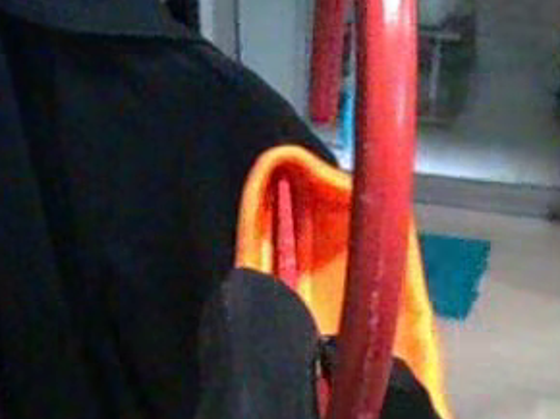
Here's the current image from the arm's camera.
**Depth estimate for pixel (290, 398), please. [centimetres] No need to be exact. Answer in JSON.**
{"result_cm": 7}

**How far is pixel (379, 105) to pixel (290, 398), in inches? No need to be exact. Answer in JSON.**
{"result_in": 1}

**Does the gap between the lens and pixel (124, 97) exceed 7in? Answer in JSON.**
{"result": true}

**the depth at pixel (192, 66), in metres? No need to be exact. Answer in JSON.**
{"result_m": 0.41}

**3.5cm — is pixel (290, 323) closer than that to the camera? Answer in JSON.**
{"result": false}

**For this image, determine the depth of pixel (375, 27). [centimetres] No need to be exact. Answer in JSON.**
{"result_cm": 6}

